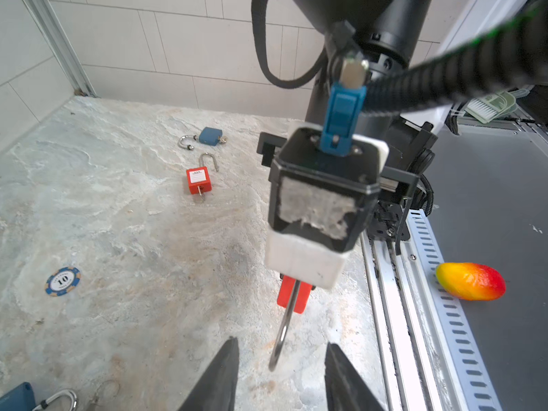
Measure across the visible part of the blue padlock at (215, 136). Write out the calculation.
Real size: about 5.9 cm
Edge pixels: (200, 134), (226, 139)
Size in the image = sqrt((226 - 200)^2 + (139 - 134)^2) = 26 px
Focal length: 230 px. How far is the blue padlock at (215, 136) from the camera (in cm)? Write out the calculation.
Distance = focal length * real size / size in the image = 230 * 5.9 / 26 = 52.2 cm
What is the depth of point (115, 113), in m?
0.569
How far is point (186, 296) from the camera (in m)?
0.320
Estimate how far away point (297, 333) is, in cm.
30.2
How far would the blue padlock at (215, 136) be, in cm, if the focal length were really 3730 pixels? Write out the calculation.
Distance = focal length * real size / size in the image = 3730 * 5.9 / 26 = 846.4 cm
